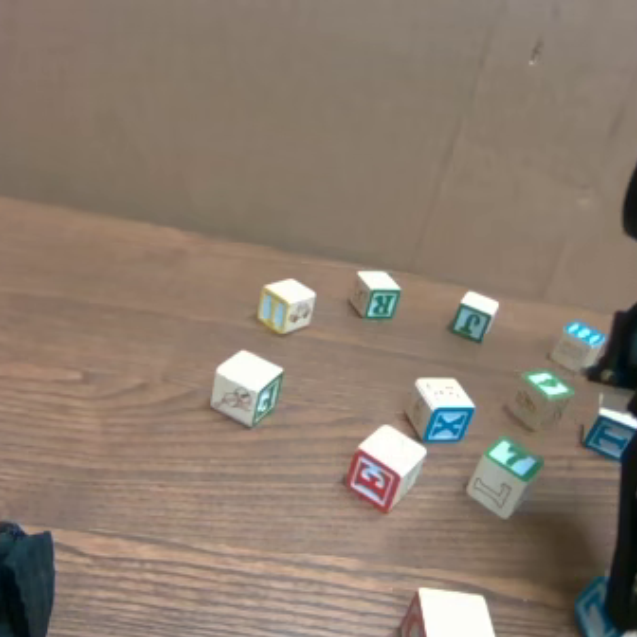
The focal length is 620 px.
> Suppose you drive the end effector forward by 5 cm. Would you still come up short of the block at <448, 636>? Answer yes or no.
Yes
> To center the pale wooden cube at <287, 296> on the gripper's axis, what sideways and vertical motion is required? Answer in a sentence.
To center the pale wooden cube at <287, 296> on the tool axis, the gripper moves 3.5 cm left and 9.9 cm down.
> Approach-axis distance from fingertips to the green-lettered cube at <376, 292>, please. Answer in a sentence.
Along the gripper's pointing direction, the green-lettered cube at <376, 292> lies ahead of the fingertips by 40.8 cm.
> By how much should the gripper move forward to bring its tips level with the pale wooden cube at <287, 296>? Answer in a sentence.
Ignoring sideways offset, the pale wooden cube at <287, 296> is ahead of the fingertips along the gripper's axis by 35.9 cm.
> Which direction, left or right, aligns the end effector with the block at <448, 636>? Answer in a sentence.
Measured against the claw, the block at <448, 636> lies right.
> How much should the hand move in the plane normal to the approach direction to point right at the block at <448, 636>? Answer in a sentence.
The sideways and vertical offset from the gripper's axis to the block at <448, 636> is 4.7 cm right and 14.2 cm down.
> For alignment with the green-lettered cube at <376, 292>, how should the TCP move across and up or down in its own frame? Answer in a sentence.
The in-plane displacement from the gripper axis to the green-lettered cube at <376, 292> amounts to 3.5 cm right and 11.6 cm down.
